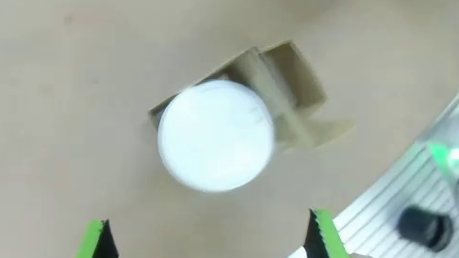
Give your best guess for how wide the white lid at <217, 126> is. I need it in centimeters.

8.9cm

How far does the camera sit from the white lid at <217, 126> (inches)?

10.1in

